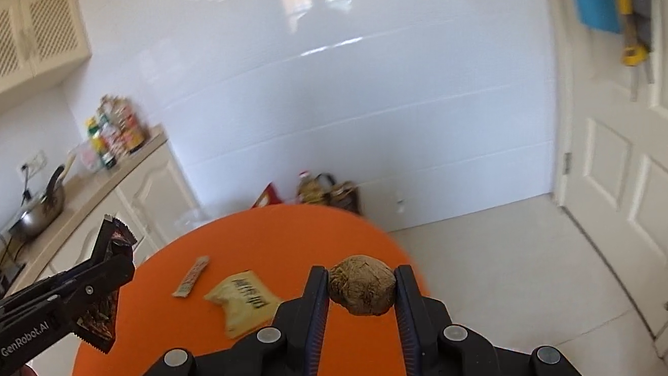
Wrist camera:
**Question:** After rotating the image 360 degrees, is the brown ball on the right or left of the yellow wrapper? Answer in JSON.
**Answer:** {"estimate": "right"}

**Question:** Suppose the yellow wrapper and the brown ball trade spots. Would the yellow wrapper then be the one farther right in the image? Answer in JSON.
**Answer:** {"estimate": "yes"}

**Question:** With one ping from a sonar on the camera, would it pick up the echo off the brown ball before the one off the yellow wrapper? Answer in JSON.
**Answer:** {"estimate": "yes"}

**Question:** If a function returns true when its first argument is farther from the camera, does `check(the brown ball, the yellow wrapper)` return true? Answer in JSON.
**Answer:** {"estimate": "no"}

